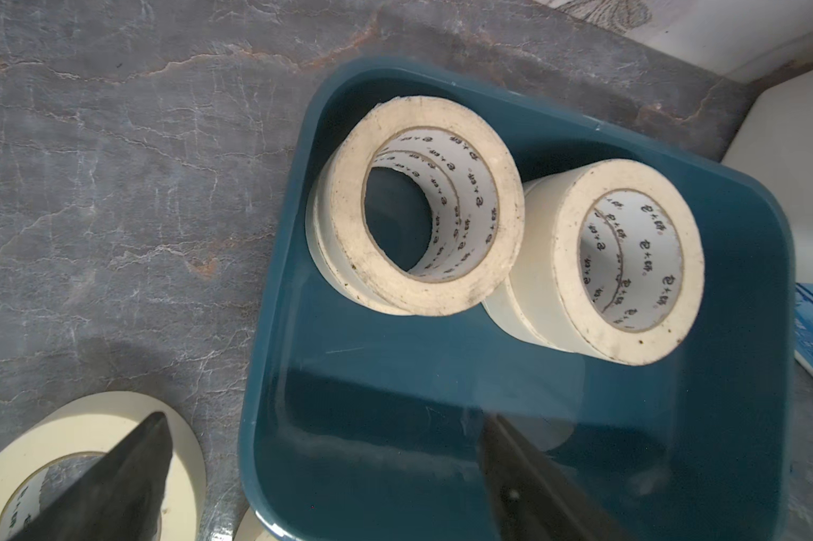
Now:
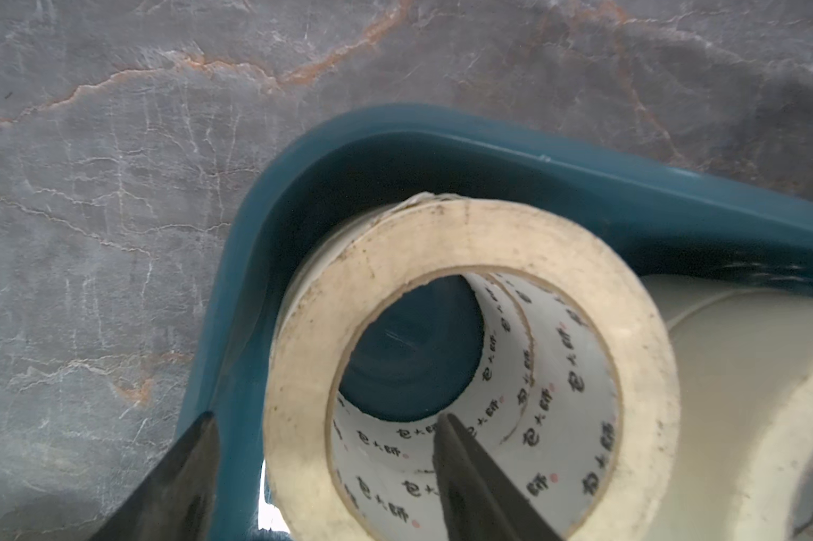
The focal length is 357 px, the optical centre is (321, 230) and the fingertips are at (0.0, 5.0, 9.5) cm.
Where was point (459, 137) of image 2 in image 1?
[414, 71]
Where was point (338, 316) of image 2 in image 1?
[365, 147]
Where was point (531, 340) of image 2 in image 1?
[457, 197]
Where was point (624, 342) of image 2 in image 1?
[496, 165]
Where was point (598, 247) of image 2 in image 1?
[480, 120]
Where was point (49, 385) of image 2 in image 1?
[140, 264]
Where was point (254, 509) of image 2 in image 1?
[289, 327]
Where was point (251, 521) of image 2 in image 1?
[287, 345]
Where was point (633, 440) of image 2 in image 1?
[505, 213]
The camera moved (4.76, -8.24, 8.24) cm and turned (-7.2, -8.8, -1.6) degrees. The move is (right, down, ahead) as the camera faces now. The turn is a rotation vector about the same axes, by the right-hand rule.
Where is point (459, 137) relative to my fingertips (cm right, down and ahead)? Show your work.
Same point in image 1: (414, 71)
Lens distortion: small, but non-square pixels can throw off triangulation
Estimated depth ≈ 9.8 cm
Right of the camera ≈ 3.8 cm
Down from the camera ≈ -2.4 cm
From the fingertips = (right, down, depth) - fingertips = (3.8, -2.4, 9.8) - (0.0, 5.0, 9.5) = (3.8, -7.4, 0.3) cm
Between the fingers? no
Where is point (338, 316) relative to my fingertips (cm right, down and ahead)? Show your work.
Same point in image 1: (365, 147)
Lens distortion: small
Without the rotation = (365, 147) rotated by (7.2, 8.8, 1.6) degrees = (428, 96)
Disparity in y = 96 - 316 = -220 px
Pixels from centre = 96 - 230 = -134 px
Depth = (focal length · move down - pixels from centre · move ahead) / disparity = (357 · (-8.24) - (-134) · 8.24) / (-220) = (-2941.68 - (-1104.16)) / (-220) = -1837.52 / (-220) = 8.4 cm
Right of the camera = (x - centre x) · depth / focal length = (338 - 321) · 8.4 / 357 = 0.4 cm
Down from the camera = (y - centre y) · depth / focal length = (316 - 230) · 8.4 / 357 = 2.0 cm
From the fingertips = (right, down, depth) - fingertips = (0.4, 2.0, 8.4) - (0.0, 5.0, 9.5) = (0.4, -3.0, -1.1) cm
Between the fingers? no
